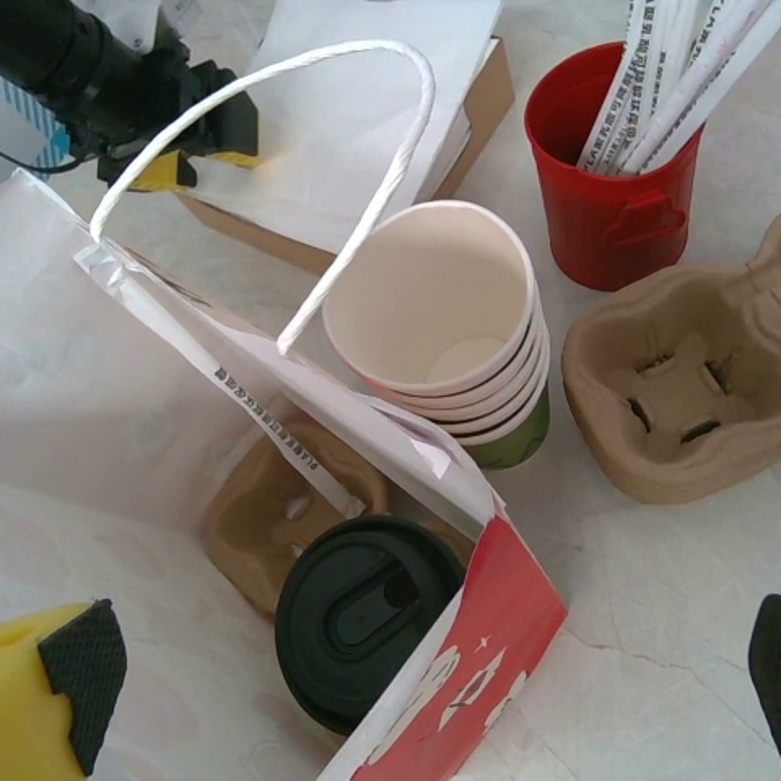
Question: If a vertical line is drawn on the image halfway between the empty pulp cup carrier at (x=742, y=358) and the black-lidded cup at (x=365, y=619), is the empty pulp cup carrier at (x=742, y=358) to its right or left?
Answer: right

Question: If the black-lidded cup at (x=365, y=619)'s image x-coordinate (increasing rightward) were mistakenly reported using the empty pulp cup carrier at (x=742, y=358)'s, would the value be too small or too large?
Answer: too large

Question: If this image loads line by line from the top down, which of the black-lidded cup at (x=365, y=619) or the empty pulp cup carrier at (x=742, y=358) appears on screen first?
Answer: the empty pulp cup carrier

